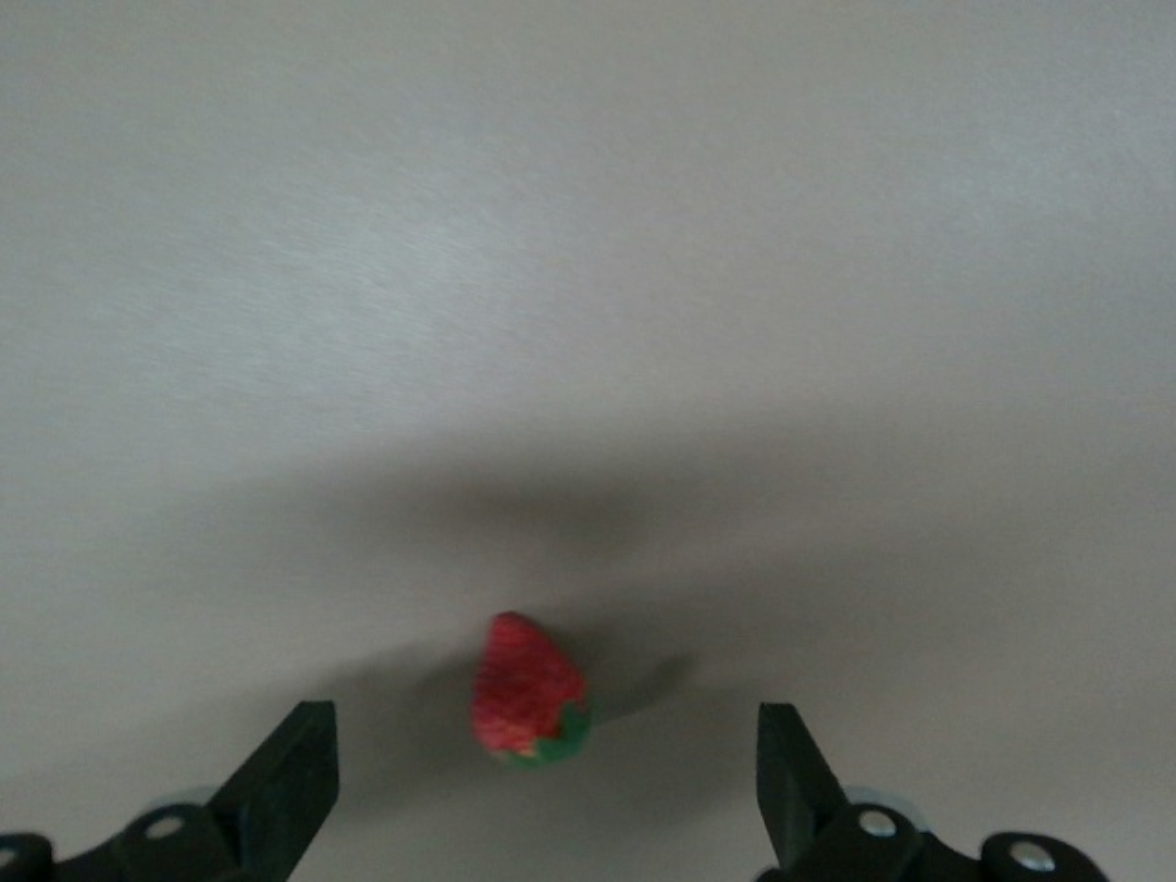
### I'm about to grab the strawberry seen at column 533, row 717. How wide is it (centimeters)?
Probably around 2.8 cm.

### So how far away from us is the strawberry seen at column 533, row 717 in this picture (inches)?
Looks like 6.9 in.

